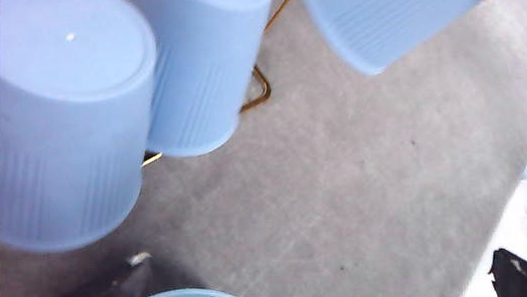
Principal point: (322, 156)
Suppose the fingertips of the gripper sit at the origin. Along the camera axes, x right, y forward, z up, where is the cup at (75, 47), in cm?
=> (-8.5, 3.3, 6.6)
